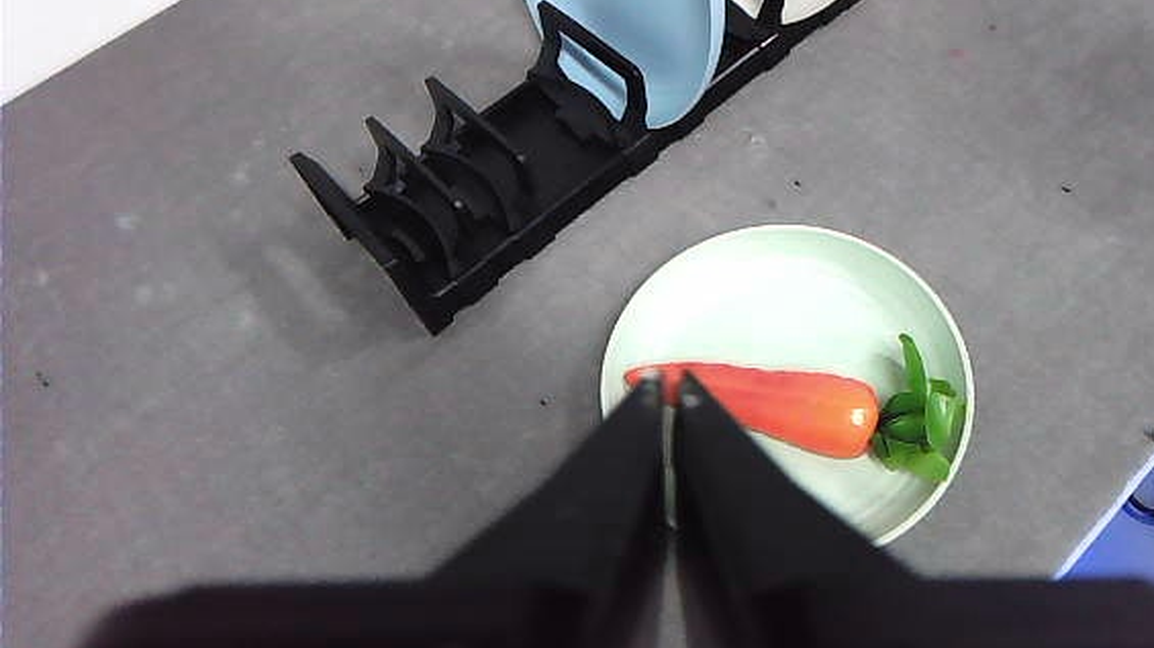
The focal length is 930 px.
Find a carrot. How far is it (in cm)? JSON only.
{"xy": [820, 411], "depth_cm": 46.9}
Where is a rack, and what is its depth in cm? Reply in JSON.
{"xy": [456, 211], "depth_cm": 56.6}
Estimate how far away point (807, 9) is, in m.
0.652
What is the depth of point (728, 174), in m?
0.625
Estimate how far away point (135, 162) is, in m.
0.697
